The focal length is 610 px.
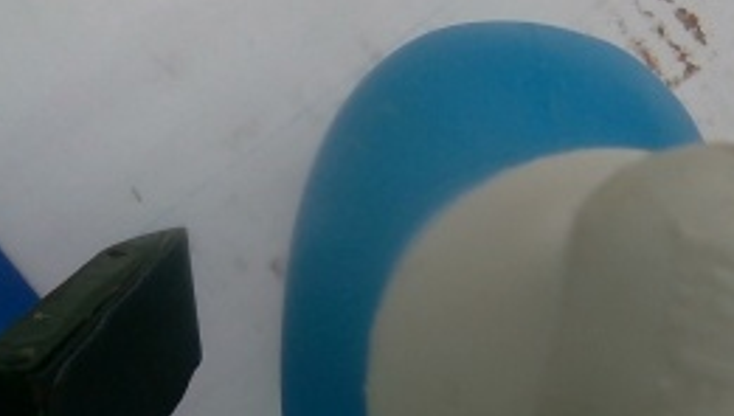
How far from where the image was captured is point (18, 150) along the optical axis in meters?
0.23

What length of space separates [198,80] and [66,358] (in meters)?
0.18

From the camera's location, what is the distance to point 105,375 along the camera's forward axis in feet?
0.23

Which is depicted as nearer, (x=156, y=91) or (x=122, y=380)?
(x=122, y=380)

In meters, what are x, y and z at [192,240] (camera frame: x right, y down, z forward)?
(-0.064, 0.012, 0.228)

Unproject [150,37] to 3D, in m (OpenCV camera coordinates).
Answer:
(-0.079, -0.062, 0.228)

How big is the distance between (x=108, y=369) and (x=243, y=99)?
16.7 centimetres

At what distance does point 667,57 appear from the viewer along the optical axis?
0.742ft

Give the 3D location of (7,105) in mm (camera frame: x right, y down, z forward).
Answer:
(-132, -38, 229)

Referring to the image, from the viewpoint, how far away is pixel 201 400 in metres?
0.23

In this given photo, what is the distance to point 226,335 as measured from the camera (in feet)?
0.75

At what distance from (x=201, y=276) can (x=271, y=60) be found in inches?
3.31

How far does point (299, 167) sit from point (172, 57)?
0.06m

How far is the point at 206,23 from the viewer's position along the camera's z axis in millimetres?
228

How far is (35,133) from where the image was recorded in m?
0.23

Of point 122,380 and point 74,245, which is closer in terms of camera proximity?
point 122,380

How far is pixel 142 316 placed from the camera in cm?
8.0

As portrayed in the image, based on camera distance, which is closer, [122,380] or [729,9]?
[122,380]

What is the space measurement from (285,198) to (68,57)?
94mm

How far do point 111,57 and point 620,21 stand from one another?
19.0cm

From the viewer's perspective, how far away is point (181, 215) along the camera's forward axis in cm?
22.8
